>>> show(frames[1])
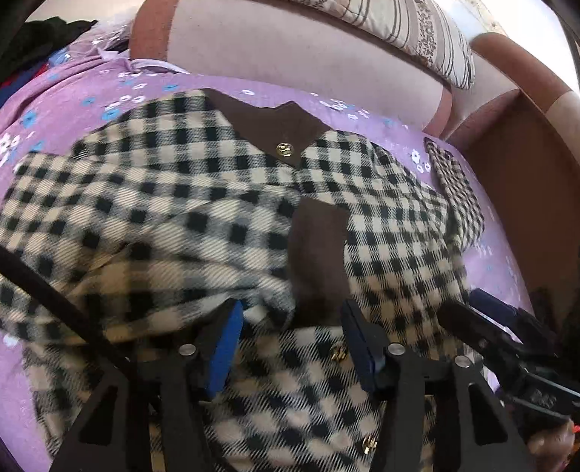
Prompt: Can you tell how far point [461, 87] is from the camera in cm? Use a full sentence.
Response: From the lens, point [461, 87] is about 41.1 cm away.

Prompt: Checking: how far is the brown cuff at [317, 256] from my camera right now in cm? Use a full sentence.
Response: The distance between the lens and the brown cuff at [317, 256] is 15.2 cm.

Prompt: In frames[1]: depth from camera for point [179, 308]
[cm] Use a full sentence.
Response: The camera is separated from point [179, 308] by 11.3 cm.

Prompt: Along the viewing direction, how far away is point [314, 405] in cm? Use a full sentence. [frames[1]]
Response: In camera coordinates, point [314, 405] has a depth of 12.2 cm.

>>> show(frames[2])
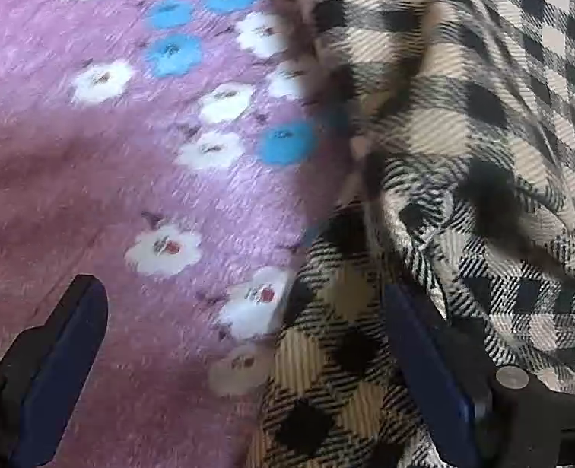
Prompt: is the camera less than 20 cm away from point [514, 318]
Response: Yes.

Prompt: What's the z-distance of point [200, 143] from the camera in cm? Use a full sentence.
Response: Point [200, 143] has a depth from the camera of 15.9 cm.

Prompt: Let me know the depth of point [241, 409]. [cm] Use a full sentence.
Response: The distance from the camera to point [241, 409] is 13.3 cm.

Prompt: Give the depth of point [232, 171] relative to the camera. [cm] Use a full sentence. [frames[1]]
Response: Looking through the camera, point [232, 171] is about 19.8 cm away.

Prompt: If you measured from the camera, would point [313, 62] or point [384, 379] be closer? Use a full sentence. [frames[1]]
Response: Measured from the camera, the closer of point [313, 62] and point [384, 379] is point [384, 379].

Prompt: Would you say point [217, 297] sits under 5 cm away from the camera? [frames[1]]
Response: No.

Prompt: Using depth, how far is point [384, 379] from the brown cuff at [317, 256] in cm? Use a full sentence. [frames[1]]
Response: The brown cuff at [317, 256] lies at a distance from point [384, 379] of about 9.9 cm.

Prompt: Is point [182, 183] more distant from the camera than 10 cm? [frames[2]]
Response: Yes.

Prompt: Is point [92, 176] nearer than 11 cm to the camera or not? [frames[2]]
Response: No.

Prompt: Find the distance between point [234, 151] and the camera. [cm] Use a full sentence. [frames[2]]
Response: Relative to the camera, point [234, 151] sits at a depth of 16.1 cm.

